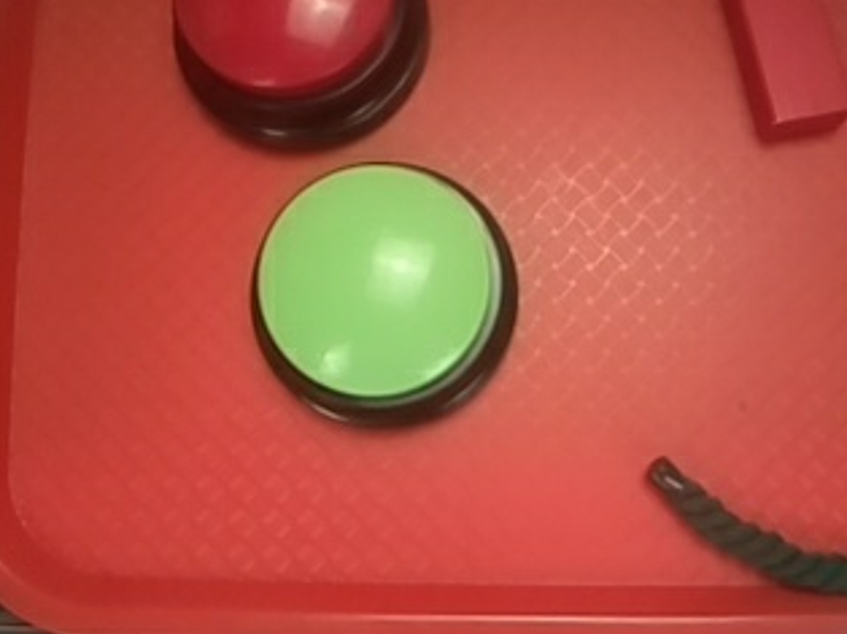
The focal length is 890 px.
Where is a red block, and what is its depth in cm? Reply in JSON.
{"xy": [772, 6], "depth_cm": 29.7}
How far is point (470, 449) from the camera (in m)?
0.30
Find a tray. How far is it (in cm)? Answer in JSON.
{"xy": [557, 549], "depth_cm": 29.9}
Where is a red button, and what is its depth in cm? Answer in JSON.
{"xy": [292, 1], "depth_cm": 27.7}
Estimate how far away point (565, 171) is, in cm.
30.7
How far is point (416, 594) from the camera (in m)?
0.29
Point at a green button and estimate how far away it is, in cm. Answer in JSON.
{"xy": [381, 287], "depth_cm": 26.9}
